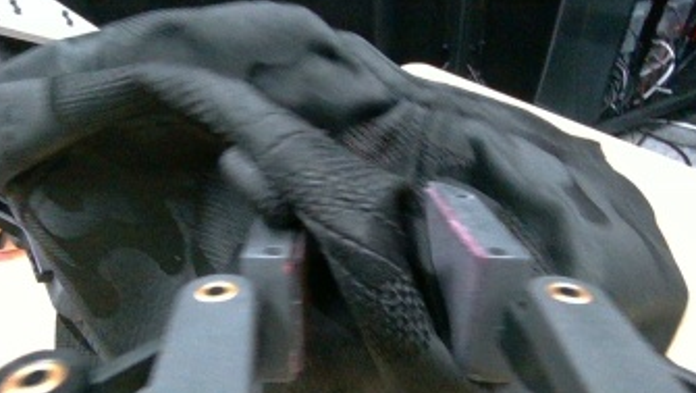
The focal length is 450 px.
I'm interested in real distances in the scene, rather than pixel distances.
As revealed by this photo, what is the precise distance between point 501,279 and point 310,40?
0.306 ft

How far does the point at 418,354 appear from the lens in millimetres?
88

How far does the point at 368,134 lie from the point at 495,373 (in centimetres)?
7.8

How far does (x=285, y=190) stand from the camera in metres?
0.090

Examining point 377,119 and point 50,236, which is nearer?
point 50,236

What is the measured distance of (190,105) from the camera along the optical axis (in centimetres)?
9.8

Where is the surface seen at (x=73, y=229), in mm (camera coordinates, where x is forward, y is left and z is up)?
(119, 75, -9)

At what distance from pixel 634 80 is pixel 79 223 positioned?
1.647 m

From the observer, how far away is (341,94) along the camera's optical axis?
138 mm

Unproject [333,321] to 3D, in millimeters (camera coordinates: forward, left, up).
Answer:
(96, 3, -27)

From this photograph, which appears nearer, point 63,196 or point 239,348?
point 239,348

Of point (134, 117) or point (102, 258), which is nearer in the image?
point (134, 117)

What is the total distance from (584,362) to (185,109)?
8.7cm

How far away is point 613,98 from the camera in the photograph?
4.576 feet

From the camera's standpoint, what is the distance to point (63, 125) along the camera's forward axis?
97 mm

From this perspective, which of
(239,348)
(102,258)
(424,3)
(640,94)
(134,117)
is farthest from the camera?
(640,94)

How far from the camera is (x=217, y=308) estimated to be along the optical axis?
0.067 metres

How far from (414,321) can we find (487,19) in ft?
4.644

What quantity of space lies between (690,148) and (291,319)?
5.942 feet

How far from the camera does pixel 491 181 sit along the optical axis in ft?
0.496

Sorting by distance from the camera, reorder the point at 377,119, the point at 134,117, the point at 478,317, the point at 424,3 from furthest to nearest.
1. the point at 424,3
2. the point at 377,119
3. the point at 134,117
4. the point at 478,317

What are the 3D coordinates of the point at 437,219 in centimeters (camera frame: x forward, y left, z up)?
(9.8, -1.9, -0.5)

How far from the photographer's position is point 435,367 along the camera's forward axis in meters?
0.088
